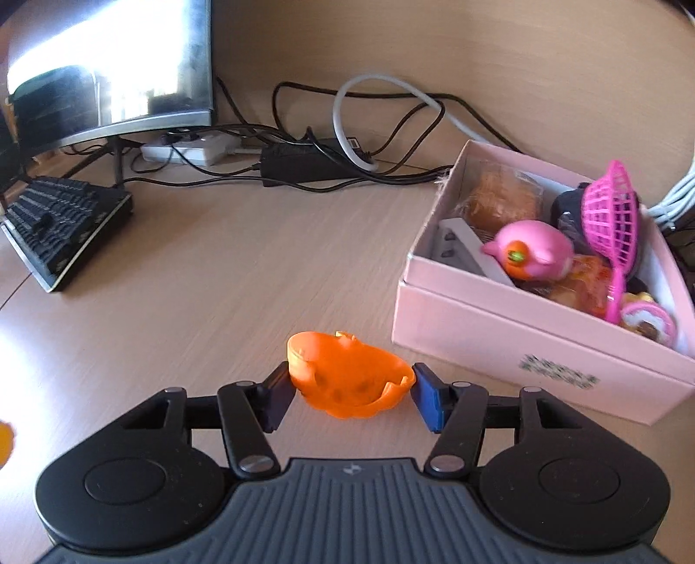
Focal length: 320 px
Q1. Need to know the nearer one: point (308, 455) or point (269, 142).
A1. point (308, 455)

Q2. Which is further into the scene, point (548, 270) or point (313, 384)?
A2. point (548, 270)

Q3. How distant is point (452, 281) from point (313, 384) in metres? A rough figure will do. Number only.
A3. 0.08

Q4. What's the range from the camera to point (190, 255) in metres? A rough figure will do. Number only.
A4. 0.26

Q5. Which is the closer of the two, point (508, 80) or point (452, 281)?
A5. point (452, 281)

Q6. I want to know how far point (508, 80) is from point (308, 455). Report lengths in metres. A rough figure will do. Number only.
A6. 0.36

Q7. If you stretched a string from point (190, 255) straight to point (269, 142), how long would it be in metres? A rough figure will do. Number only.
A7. 0.22

